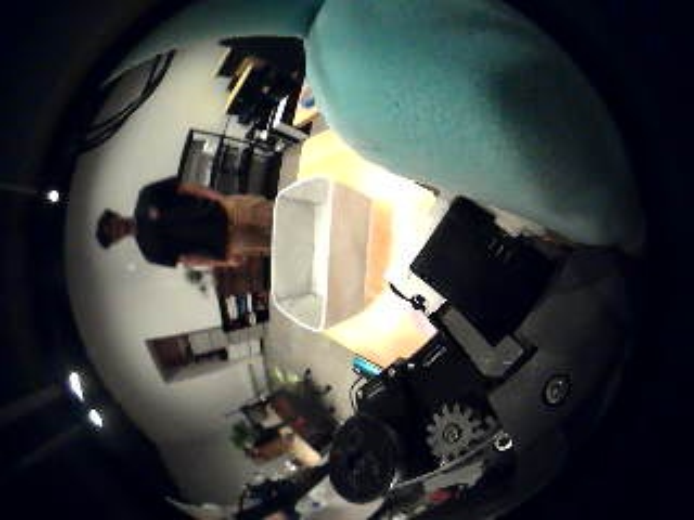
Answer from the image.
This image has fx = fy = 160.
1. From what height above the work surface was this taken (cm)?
~38.1 centimetres.
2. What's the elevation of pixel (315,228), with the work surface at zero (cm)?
~1.8 centimetres.
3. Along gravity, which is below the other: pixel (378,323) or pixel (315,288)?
Pixel (378,323).
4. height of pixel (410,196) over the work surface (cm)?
~0.0 centimetres.
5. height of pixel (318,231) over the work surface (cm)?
~1.7 centimetres.
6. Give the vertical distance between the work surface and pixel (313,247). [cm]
~2.2 centimetres.
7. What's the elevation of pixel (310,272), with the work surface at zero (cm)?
~2.9 centimetres.
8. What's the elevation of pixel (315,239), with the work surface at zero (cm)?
~1.6 centimetres.
